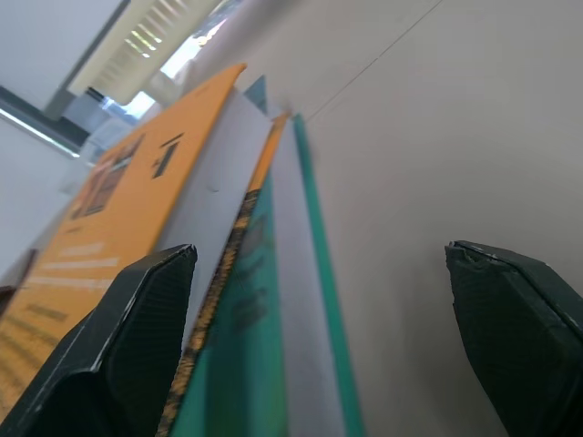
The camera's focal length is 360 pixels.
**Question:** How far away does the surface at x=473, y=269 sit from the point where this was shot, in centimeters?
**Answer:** 8 cm

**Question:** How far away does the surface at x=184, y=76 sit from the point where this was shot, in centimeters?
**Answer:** 45 cm

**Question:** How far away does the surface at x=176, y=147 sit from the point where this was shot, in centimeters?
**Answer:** 15 cm

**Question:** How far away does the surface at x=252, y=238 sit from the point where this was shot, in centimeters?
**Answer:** 15 cm

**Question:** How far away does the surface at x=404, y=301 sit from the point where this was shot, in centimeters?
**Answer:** 11 cm

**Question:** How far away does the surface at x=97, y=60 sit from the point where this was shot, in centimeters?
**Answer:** 34 cm

